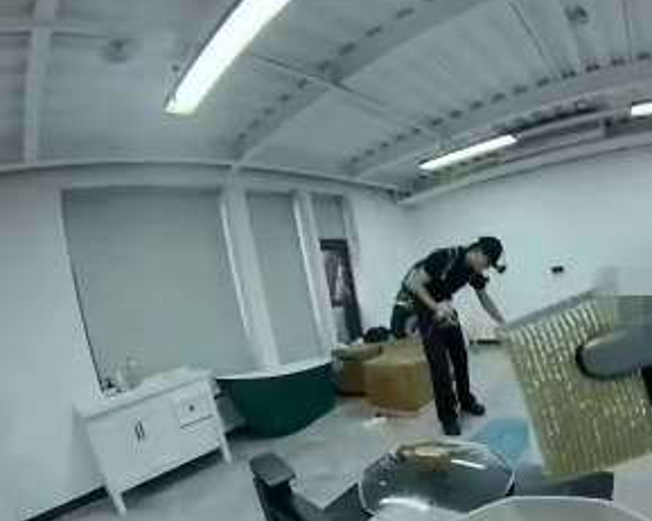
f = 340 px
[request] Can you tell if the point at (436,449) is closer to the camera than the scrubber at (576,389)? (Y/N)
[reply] N.
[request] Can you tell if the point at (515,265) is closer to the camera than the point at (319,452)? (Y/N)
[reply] N.
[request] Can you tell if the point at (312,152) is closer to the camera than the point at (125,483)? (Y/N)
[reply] N.
